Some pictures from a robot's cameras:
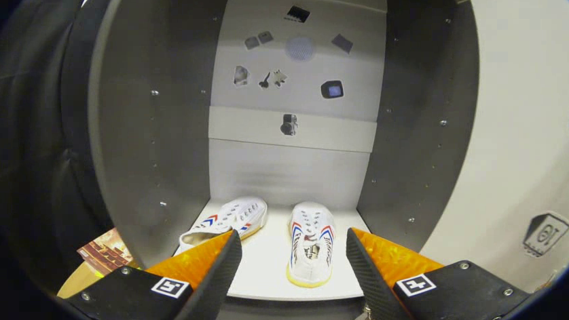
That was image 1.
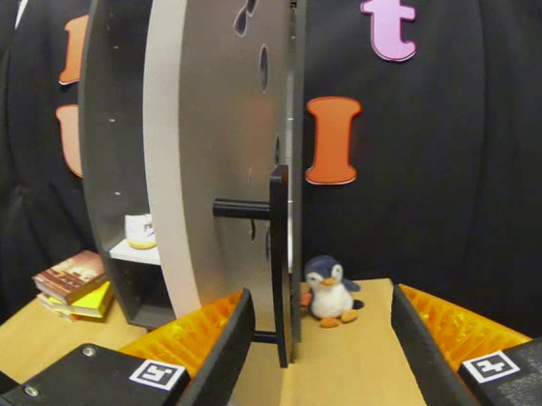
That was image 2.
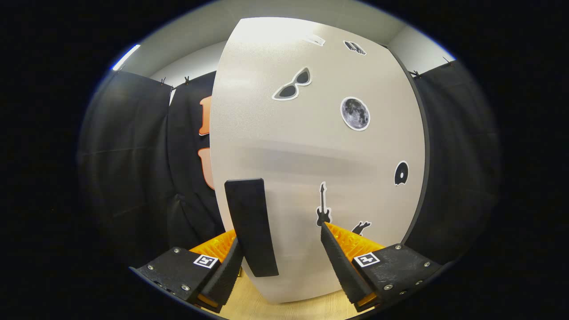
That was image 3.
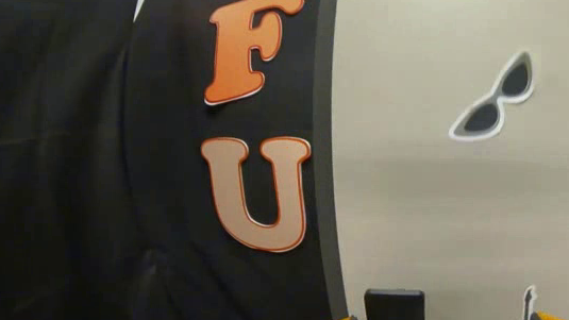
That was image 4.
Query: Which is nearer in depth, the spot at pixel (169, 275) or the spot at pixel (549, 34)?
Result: spot at pixel (549, 34)
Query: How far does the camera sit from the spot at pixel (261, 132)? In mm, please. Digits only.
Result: 812
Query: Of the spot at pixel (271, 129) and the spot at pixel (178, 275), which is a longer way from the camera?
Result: spot at pixel (178, 275)
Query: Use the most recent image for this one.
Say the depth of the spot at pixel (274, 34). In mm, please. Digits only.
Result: 812
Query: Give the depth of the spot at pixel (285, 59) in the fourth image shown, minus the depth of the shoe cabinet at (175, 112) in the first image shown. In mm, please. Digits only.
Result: 505
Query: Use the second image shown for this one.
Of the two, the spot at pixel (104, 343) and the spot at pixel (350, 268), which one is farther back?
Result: spot at pixel (350, 268)
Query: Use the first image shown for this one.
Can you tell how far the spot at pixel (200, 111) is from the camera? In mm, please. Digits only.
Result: 379
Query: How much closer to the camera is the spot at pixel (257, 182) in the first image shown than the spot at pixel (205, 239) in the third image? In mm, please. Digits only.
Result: 346
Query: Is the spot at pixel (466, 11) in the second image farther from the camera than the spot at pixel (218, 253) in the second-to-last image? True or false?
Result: true
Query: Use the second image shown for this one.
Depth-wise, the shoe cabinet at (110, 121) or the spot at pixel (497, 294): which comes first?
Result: shoe cabinet at (110, 121)
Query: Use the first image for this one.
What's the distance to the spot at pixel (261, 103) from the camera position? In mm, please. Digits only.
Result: 425
